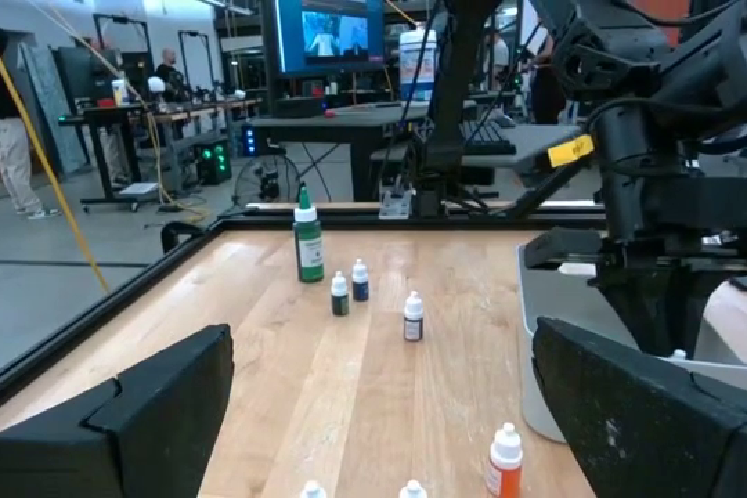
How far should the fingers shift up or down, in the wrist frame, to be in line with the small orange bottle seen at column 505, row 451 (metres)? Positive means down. +0.143
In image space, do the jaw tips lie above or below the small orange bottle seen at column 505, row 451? above
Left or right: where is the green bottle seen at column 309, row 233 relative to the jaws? left
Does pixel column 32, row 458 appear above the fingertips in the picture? no
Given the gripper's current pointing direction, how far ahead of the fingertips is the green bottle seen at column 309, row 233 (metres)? 0.432
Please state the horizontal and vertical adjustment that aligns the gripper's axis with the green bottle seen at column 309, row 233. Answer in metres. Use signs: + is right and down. (-0.048, +0.110)
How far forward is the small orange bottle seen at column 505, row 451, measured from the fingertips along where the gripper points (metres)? 0.109
